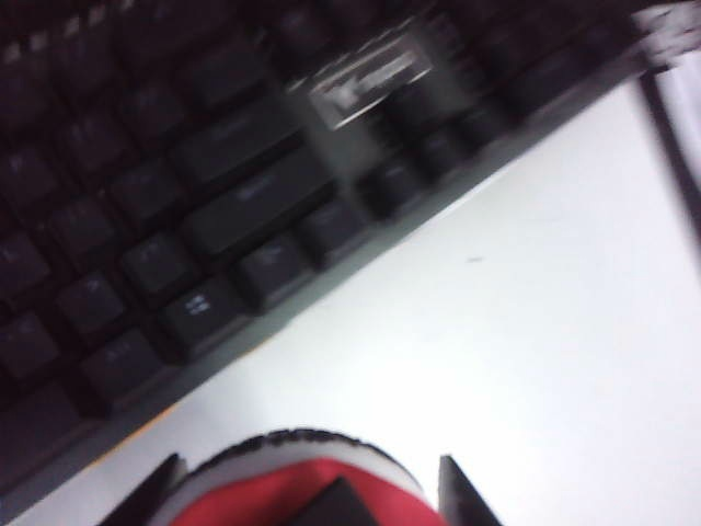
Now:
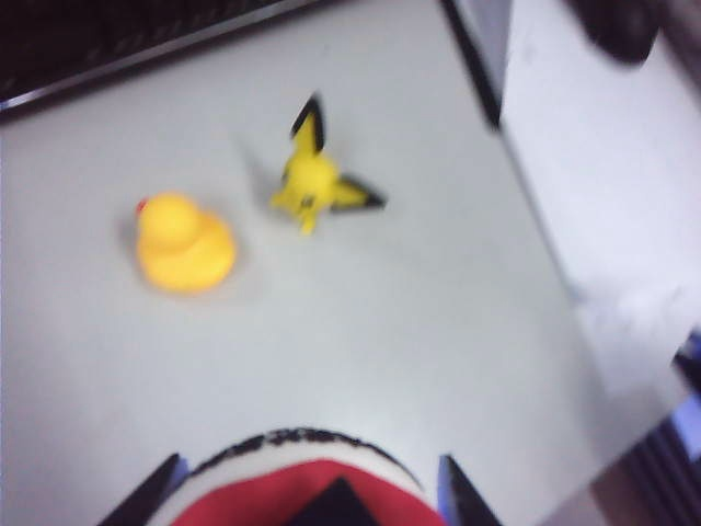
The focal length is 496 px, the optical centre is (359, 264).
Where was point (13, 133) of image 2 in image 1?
out of view
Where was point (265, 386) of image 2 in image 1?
out of view
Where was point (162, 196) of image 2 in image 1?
out of view
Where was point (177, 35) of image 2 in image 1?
[243, 335]
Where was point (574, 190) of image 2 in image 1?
out of view
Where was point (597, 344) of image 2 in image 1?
out of view
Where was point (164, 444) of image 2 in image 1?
out of view
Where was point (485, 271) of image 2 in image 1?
out of view
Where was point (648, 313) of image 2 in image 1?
out of view
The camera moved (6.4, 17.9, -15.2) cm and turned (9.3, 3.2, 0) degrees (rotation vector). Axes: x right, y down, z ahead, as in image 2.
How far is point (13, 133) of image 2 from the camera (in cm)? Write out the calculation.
Same point in image 1: out of view, so can't triangulate
Depth by eye ≈ 27.1 cm
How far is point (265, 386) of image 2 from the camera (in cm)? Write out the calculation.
Same point in image 1: out of view, so can't triangulate
Depth by eye ≈ 26.0 cm
